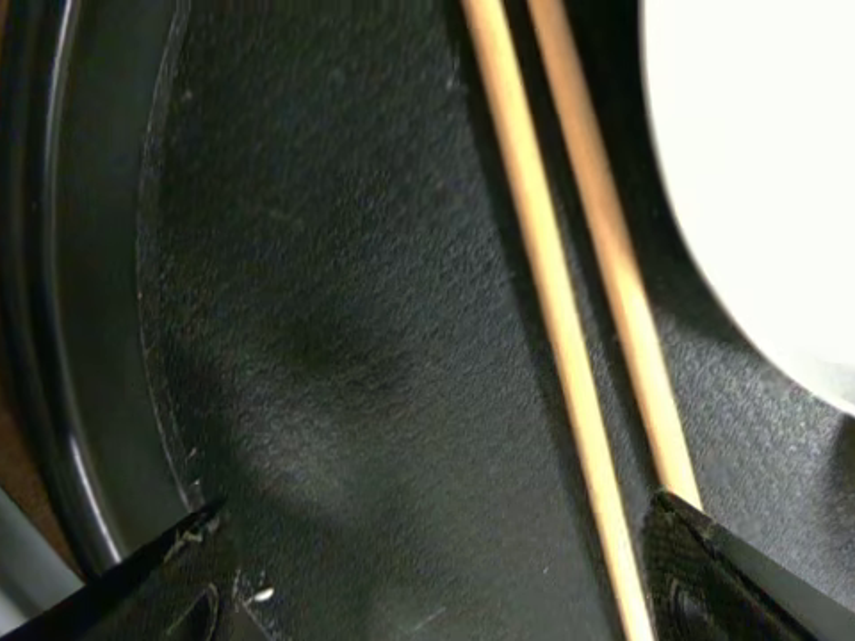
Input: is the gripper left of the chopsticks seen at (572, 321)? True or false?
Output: true
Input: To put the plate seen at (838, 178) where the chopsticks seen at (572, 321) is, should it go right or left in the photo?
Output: left
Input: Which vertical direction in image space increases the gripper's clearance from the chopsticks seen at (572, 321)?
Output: down
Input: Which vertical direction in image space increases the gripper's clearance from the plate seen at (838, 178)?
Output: down
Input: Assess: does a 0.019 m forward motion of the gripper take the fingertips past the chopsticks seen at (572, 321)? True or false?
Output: false
